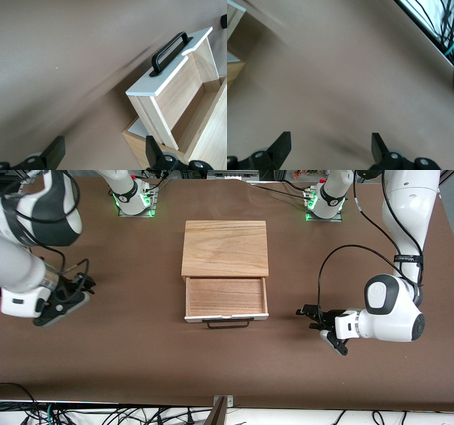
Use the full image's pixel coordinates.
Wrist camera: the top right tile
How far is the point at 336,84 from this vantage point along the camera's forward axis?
0.522 metres

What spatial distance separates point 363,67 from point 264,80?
36.9 centimetres

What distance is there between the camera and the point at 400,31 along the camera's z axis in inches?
19.33

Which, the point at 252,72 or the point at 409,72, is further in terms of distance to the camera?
the point at 409,72

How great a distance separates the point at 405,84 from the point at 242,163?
0.549 meters

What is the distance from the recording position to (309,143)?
1.889 feet

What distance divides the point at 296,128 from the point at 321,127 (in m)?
0.102

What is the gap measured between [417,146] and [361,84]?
394 mm

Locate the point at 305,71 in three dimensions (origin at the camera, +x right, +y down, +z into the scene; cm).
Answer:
(-13.0, -5.4, 50.4)

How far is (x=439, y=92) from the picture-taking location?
1.826 feet

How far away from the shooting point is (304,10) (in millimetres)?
457

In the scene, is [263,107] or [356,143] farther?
[356,143]

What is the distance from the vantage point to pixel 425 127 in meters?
0.591

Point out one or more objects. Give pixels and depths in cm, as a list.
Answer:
- cabinet [234,71]: 44.8 cm

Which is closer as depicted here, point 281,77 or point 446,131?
point 281,77

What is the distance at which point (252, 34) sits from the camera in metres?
0.464

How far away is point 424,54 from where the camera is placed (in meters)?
0.516

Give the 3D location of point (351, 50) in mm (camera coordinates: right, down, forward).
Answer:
(35, -128, 496)
